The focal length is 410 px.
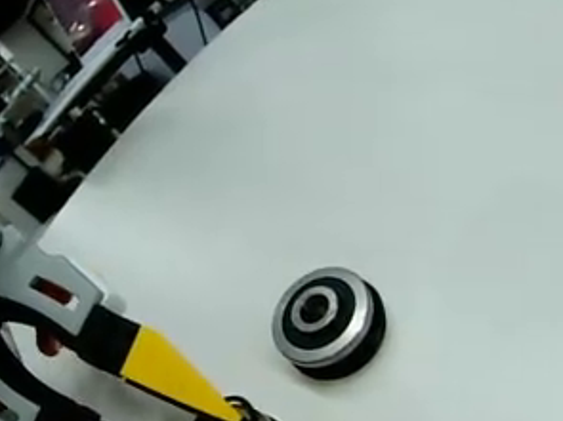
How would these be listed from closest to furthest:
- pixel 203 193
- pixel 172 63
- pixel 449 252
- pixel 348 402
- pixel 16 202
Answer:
pixel 348 402, pixel 449 252, pixel 203 193, pixel 172 63, pixel 16 202

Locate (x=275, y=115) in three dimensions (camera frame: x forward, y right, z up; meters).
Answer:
(0.325, -0.004, 0.078)

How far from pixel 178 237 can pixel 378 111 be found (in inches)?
6.37

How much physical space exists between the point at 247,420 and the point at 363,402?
4.3cm

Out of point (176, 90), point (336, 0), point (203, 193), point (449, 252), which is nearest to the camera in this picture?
point (449, 252)

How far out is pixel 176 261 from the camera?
0.26 meters

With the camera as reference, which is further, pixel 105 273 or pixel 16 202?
pixel 16 202

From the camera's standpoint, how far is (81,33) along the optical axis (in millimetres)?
726

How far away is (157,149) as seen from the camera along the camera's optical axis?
0.43m

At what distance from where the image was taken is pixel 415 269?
6.32 inches

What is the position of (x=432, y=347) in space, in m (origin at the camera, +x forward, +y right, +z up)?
(0.134, 0.056, -0.049)

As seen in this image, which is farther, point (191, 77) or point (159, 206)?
point (191, 77)

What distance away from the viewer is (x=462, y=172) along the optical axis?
0.18 meters

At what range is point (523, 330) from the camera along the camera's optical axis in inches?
4.65

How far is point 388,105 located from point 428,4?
0.549 ft

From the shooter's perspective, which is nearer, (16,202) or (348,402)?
(348,402)

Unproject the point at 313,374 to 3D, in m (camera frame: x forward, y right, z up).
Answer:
(0.145, 0.013, -0.062)

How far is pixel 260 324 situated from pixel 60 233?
38.4 centimetres

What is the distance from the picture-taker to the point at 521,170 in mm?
162

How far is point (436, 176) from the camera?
7.43 inches

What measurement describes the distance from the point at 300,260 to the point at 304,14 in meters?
0.42

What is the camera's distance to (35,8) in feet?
13.69

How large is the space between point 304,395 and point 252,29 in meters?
0.56
